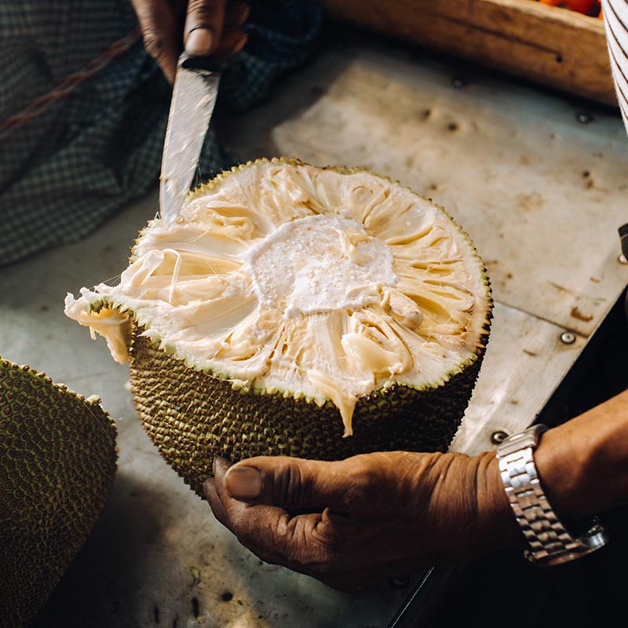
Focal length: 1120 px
1. Could you estimate how far the wristwatch is from the camera? Use inches.
Approximately 22.9 inches
2. How far back from the lens is the jackfruit at (297, 319)? Use inches.
Approximately 24.4 inches
3. How much distance separates the camera from the knife at (186, 129)? Use inches.
Approximately 26.1 inches
4. What depth would a depth sensor at the camera report for the spot at pixel (278, 524)? Use inches.
Approximately 23.7 inches
5. Would you say the spot at pixel (365, 282) sits under 60 inches away from the camera?
Yep
